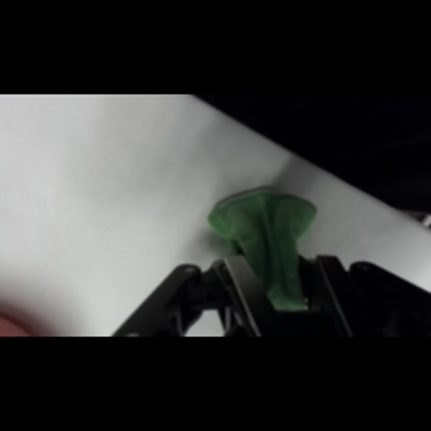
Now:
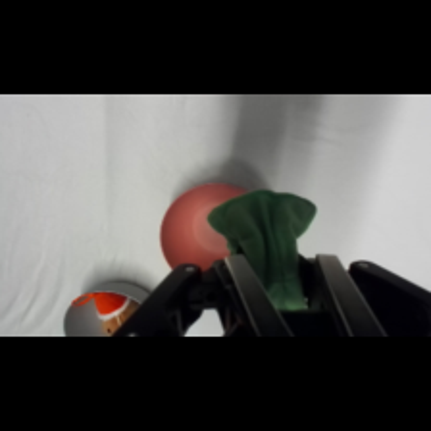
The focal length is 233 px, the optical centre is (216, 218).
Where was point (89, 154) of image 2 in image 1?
out of view
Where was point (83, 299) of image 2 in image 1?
out of view
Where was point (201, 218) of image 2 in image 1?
out of view
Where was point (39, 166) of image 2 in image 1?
out of view
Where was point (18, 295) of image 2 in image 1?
out of view
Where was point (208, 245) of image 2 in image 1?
out of view
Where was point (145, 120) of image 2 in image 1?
out of view
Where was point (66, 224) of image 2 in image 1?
out of view
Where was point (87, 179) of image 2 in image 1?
out of view
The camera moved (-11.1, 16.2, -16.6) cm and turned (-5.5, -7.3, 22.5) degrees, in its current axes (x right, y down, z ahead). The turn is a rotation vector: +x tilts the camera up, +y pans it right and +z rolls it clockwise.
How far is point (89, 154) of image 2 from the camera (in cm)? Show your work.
Same point in image 1: out of view, so can't triangulate
Estimated depth ≈ 37.8 cm
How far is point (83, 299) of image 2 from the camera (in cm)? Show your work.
Same point in image 1: out of view, so can't triangulate
Estimated depth ≈ 37.8 cm
